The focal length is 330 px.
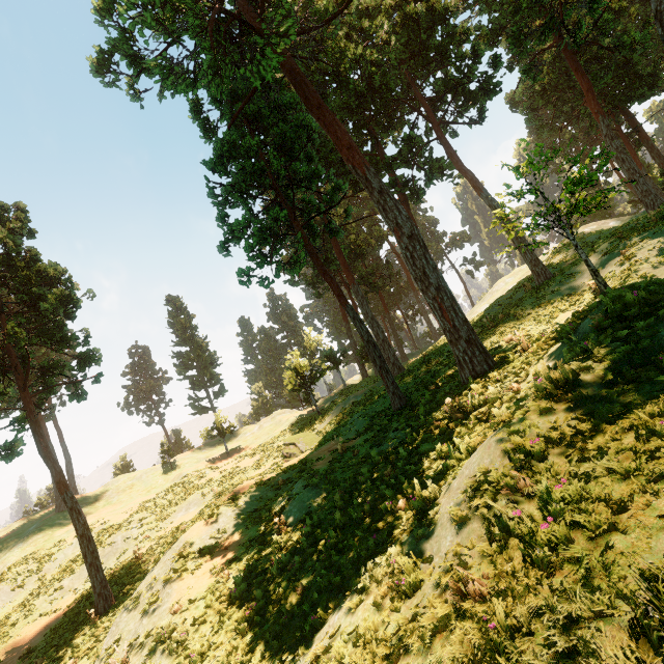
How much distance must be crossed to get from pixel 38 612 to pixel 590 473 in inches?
1173

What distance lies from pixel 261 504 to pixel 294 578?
22.0ft

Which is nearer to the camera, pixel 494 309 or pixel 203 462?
pixel 494 309

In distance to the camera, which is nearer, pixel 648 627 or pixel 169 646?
pixel 648 627

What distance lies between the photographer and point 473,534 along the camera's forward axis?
191 inches

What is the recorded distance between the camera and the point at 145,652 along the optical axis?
379 inches

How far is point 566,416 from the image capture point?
5461 millimetres

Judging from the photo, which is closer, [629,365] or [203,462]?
[629,365]

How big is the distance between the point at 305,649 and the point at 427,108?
3115 centimetres

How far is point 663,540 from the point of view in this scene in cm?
290

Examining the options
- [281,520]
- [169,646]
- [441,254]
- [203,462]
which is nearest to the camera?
[169,646]

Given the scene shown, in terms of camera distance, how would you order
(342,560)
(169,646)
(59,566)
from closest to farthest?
(342,560) < (169,646) < (59,566)

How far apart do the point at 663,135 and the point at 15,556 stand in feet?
412

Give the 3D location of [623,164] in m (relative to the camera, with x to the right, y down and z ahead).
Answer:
(24.38, -14.04, 27.81)

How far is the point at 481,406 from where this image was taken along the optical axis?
10.3 metres

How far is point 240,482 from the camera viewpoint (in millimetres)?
18719

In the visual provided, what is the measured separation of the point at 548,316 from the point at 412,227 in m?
8.36

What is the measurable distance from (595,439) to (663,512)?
5.78 ft

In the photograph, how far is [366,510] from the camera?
367 inches

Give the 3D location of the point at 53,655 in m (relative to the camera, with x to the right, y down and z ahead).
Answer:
(-11.99, 13.91, 14.29)

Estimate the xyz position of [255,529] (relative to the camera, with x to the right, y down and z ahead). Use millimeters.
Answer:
(-3095, 8023, 13477)

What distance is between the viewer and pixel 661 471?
3.45 meters

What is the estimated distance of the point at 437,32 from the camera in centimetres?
2470
